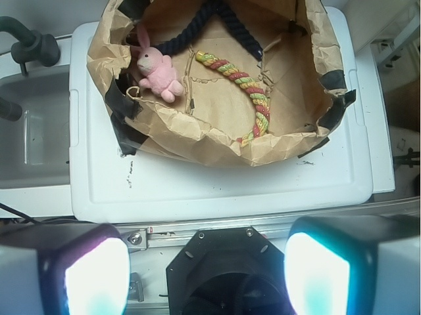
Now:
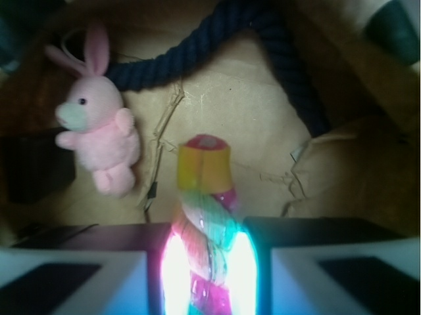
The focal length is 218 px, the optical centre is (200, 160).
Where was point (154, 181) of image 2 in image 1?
[191, 98]
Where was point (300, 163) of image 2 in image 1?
[263, 67]
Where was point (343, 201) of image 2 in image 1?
[293, 79]
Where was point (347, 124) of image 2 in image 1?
[277, 40]
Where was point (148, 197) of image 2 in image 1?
[190, 107]
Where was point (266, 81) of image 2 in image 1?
[232, 35]
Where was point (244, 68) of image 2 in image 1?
[219, 33]
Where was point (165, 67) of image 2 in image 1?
[184, 36]
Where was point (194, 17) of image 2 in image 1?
[190, 15]
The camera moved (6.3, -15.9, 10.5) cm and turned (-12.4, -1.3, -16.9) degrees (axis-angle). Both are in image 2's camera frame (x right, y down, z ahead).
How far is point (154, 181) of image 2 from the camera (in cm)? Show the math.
In image 1: (191, 98)
Lens distortion: small
Corrected for the turn = (191, 98) rotated by (12.4, 1.3, 16.9) degrees = (223, 44)
Disparity in y = 44 − 181 = -137 px
Pixels from centre = 44 − 160 = -116 px
Depth = (focal length × move down − pixels from centre × move ahead) / disparity = (218 × (-15.9) − (-116) × 10.5) / (-137) = (-3466.2 − (-1218)) / (-137) = -2248.2 / (-137) = 16.4 cm
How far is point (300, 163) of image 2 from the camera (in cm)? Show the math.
In image 1: (263, 67)
Lens distortion: small
Corrected for the turn = (263, 67) rotated by (12.4, 1.3, 16.9) degrees = (311, 32)
Disparity in y = 32 − 163 = -131 px
Pixels from centre = 32 − 160 = -128 px
Depth = (focal length × move down − pixels from centre × move ahead) / disparity = (218 × (-15.9) − (-128) × 10.5) / (-131) = (-3466.2 − (-1344)) / (-131) = -2122.2 / (-131) = 16.2 cm
